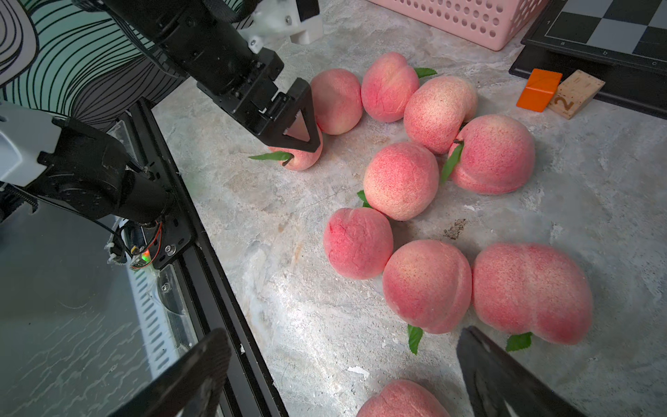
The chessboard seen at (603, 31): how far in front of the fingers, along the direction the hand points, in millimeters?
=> 249 mm
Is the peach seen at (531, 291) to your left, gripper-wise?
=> No
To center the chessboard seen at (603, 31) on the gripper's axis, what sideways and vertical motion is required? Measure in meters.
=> Right 0.29 m, up 0.13 m
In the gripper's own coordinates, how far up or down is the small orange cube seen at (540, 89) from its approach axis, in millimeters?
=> Up 81 mm
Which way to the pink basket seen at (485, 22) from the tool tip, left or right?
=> Right
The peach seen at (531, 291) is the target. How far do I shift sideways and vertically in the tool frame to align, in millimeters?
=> Right 137 mm, down 38 mm
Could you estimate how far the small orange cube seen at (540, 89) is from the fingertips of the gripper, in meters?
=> 0.33 m
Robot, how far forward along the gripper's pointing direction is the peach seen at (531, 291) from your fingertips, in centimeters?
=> 6 cm
